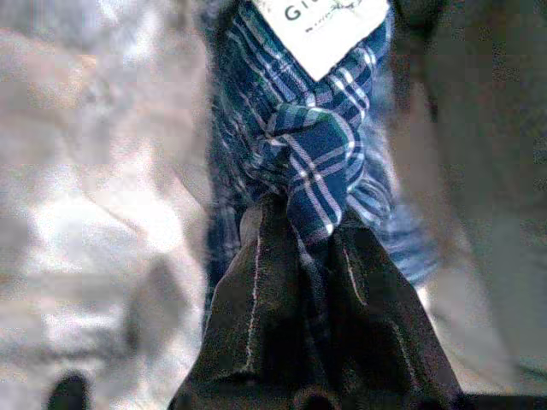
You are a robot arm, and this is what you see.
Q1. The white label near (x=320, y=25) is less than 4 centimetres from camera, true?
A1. no

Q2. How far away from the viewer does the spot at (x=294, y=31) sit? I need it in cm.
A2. about 9.2 centimetres

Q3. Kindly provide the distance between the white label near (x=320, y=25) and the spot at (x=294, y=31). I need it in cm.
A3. about 0.7 centimetres

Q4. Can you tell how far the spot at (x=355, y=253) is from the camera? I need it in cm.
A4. about 6.7 centimetres

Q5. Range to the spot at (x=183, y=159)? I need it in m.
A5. about 0.770 metres

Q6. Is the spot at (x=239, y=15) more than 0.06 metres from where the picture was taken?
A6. yes

